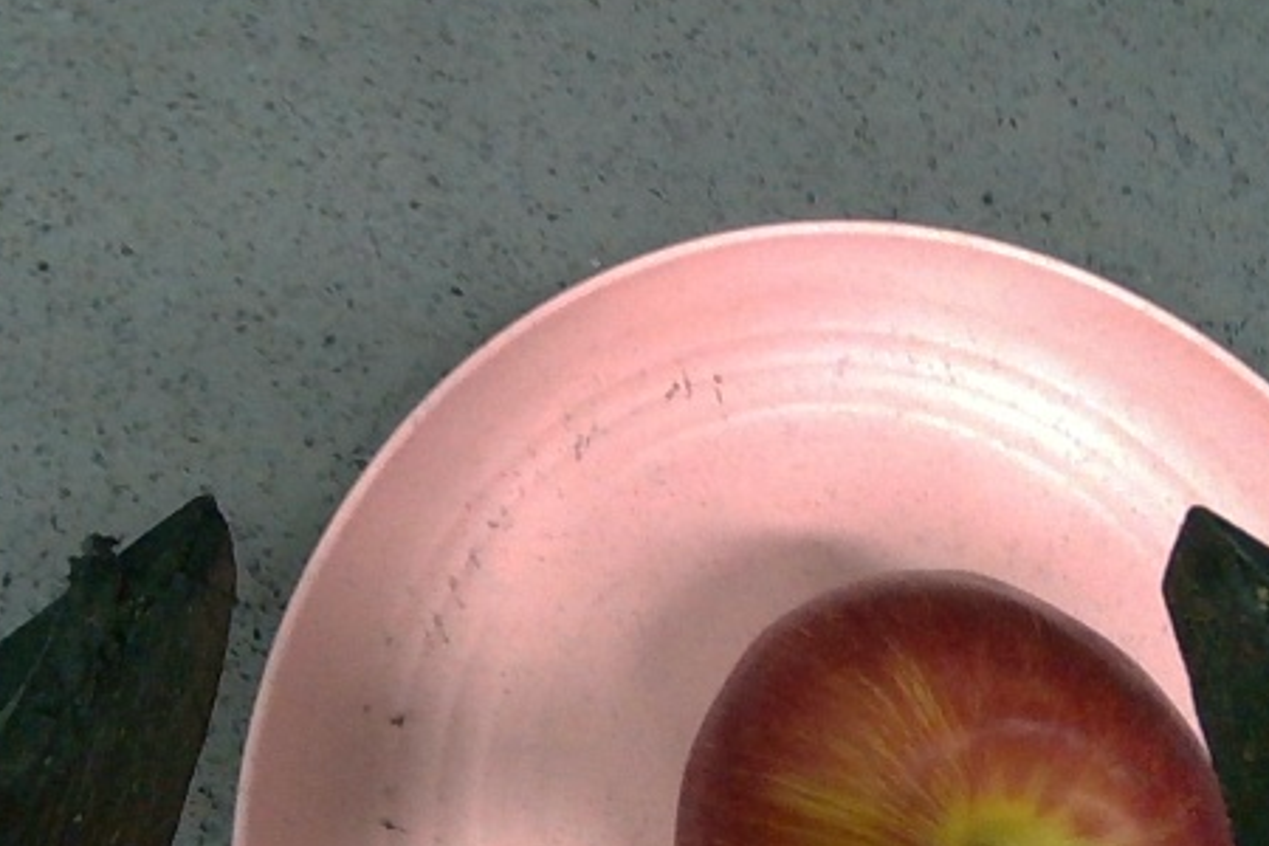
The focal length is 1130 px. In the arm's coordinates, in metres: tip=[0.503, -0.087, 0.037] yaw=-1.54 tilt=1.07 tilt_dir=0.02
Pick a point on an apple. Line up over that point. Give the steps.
Apple: at (943, 799)
Spot straight below the gripper: (617, 782)
Offset right in the image ≈ 0.037 m
Offset up in the image ≈ -0.013 m
Image right, in the arm's axes = (cos(yaw), sin(yaw)) = (cos(-1.54), sin(-1.54)) = (0.031, -1.000)
Image up, in the arm's axes = (-sin(yaw), cos(yaw)) = (1.000, 0.031)
Move = offset right × image right + offset up × image up = 0.037 × (0.031, -1.000) + (-0.013) × (1.000, 0.031) = (-0.012, -0.037) m
Goal = tip + move = (0.503, -0.087) + (-0.012, -0.037) = (0.491, -0.124) m
Distance to move = √((-0.012)² + (-0.037)²) = 0.039 m
Lined up already (within 0.02 m)? 0.039 ≥ 0.02, so no
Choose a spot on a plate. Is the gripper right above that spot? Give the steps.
Plate: at (762, 418)
Spot straight below the gripper: (617, 782)
Offset right in the image ≈ 0.029 m
Offset up in the image ≈ 0.069 m
Image right, in the arm's axes = (cos(yaw), sin(yaw)) = (cos(-1.54), sin(-1.54)) = (0.031, -1.000)
Image up, in the arm's axes = (-sin(yaw), cos(yaw)) = (1.000, 0.031)
Move = offset right × image right + offset up × image up = 0.029 × (0.031, -1.000) + 0.069 × (1.000, 0.031) = (0.070, -0.027) m
Goal = tip + move = (0.503, -0.087) + (0.070, -0.027) = (0.573, -0.114) m
Distance to move = √(0.070² + (-0.027)²) = 0.075 m
Lined up (within 0.02 m)? 0.075 ≥ 0.02, so no
